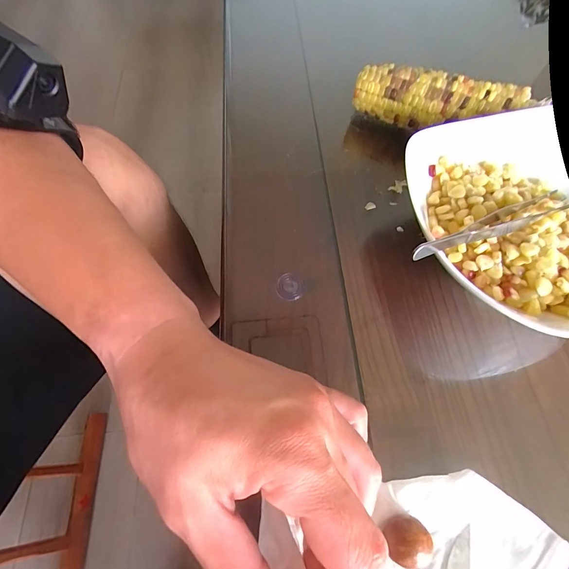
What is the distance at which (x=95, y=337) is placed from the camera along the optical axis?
0.485 ft

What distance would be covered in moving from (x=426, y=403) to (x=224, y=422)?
15.7cm

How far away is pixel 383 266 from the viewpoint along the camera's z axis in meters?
0.266

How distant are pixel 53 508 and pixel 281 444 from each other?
768mm

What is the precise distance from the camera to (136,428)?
0.134m

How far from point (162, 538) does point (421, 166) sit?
741 mm

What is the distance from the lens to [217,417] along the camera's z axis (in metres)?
0.121

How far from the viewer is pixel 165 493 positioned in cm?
12.4

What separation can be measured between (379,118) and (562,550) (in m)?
0.343

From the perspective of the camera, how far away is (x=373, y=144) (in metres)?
0.345

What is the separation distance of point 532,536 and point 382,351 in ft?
0.401

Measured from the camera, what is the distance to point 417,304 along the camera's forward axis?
0.253 metres

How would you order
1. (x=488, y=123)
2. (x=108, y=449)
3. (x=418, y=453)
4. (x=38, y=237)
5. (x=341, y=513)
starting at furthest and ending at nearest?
(x=108, y=449), (x=488, y=123), (x=418, y=453), (x=38, y=237), (x=341, y=513)

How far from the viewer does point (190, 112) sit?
0.990m

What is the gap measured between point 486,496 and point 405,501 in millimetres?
44

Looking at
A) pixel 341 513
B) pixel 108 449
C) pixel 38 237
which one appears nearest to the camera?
pixel 341 513

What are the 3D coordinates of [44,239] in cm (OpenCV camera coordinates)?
(-12.0, -2.3, 16.1)

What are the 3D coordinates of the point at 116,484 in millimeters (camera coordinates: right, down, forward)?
(-327, 389, 630)

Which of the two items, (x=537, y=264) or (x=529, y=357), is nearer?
(x=537, y=264)

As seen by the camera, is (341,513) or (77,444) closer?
(341,513)

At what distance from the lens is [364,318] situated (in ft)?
0.802

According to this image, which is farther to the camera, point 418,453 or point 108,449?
point 108,449

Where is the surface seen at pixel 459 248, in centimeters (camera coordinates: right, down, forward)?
(12.3, -2.6, 22.9)
